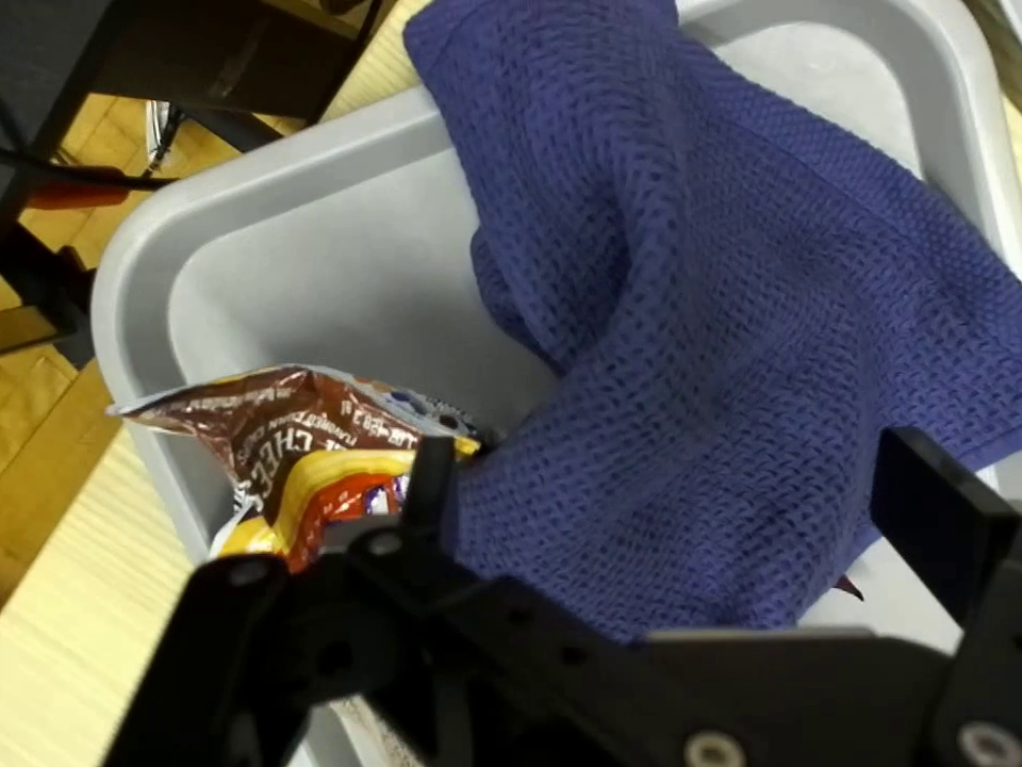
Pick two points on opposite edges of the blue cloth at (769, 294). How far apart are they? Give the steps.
Real span ≈ 15.6 cm
Edge pixels: (749, 82), (800, 613)
Apparent span = √((800 − 749)² + (613 − 82)²) = 533 px
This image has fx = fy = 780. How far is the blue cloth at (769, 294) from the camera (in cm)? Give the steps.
Distance from the camera = focal length × real span ÷ apparent span = 780 × 15.6 ÷ 533 = 22.8 cm
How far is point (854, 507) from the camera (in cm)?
22.3
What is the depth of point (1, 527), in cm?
120.5
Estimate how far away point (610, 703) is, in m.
0.08
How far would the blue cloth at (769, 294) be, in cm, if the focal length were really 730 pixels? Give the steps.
Distance from the camera = focal length × real span ÷ apparent span = 730 × 15.6 ÷ 533 = 21.4 cm
